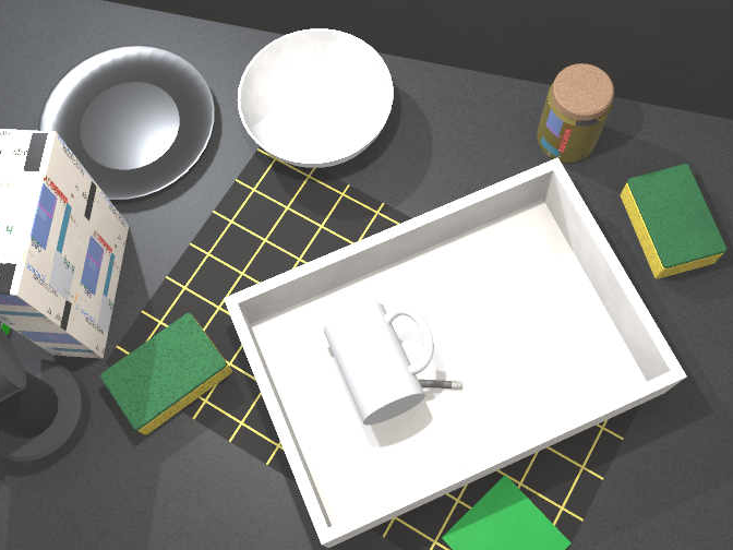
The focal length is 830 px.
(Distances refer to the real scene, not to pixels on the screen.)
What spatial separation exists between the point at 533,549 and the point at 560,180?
0.38m

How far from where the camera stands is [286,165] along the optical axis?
3.215ft

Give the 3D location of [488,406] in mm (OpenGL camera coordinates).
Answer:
(127, -137, -868)

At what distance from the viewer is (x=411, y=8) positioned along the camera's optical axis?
1.24m

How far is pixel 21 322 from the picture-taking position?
31.17 inches

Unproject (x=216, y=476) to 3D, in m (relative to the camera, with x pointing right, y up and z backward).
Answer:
(-0.154, -0.207, -0.859)

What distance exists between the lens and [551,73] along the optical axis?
1.30 meters

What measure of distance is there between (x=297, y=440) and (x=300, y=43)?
458 mm

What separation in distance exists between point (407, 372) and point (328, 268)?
5.39 inches

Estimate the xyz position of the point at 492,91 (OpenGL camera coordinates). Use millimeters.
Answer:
(152, 221, -1002)

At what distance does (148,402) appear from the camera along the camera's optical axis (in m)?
0.85

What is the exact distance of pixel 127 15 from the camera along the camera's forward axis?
1065 mm

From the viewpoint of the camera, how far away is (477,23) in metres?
1.24

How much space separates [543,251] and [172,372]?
1.381 feet

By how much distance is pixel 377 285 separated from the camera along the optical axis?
3.018 ft

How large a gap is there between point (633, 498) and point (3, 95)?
0.86m

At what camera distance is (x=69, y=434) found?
84.9 cm
